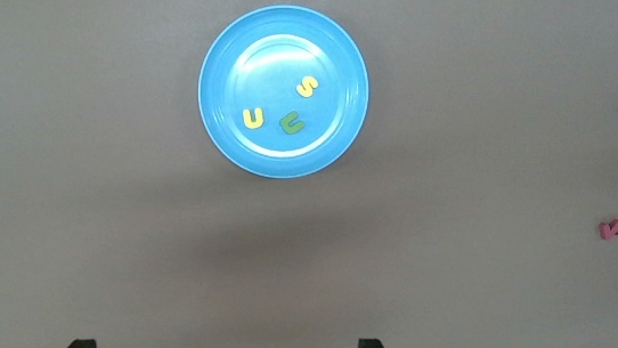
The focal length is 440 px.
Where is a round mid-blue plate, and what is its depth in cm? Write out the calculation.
Position in the image: (284, 88)
Edges: (283, 6), (283, 177)
Span in pixels = 177 - 6 = 171 px
Physical span: about 19.6 cm
Depth = focal length * physical span / span in pixels = 440 * 19.6 / 171 = 50.4 cm
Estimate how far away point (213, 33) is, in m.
0.521
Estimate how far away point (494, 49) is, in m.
0.522
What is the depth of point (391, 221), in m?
0.569
